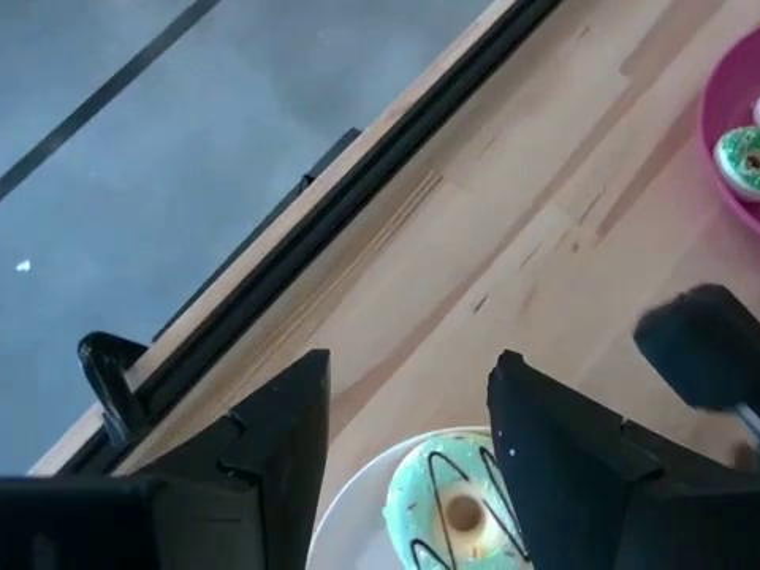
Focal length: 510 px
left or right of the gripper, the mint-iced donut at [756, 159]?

right

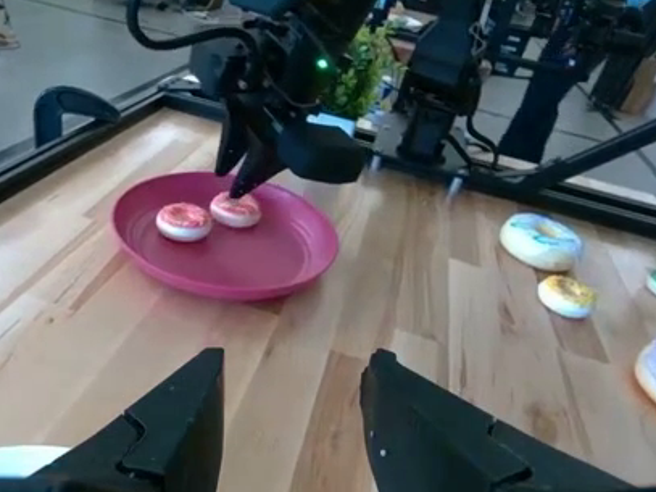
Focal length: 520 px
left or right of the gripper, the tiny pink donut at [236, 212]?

left

